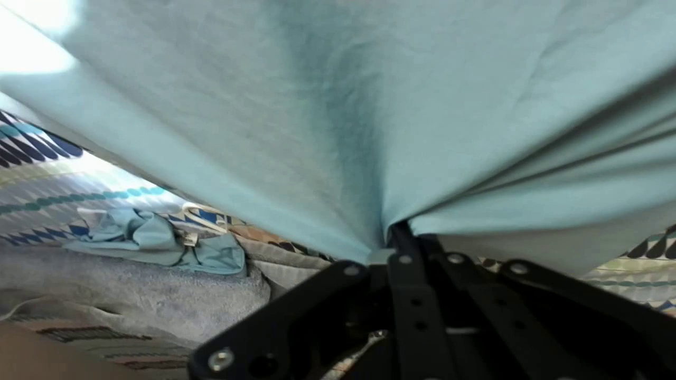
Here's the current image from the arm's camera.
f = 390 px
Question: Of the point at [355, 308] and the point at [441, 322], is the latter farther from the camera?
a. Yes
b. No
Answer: b. No

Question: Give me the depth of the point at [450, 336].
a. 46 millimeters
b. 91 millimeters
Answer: b. 91 millimeters

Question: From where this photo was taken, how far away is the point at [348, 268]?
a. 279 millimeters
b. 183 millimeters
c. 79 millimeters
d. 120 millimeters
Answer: d. 120 millimeters

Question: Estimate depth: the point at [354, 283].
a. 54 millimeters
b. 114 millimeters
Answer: b. 114 millimeters

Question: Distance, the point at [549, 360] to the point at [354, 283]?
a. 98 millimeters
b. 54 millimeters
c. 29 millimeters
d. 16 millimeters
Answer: b. 54 millimeters

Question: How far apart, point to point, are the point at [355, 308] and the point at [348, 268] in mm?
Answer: 13 millimeters

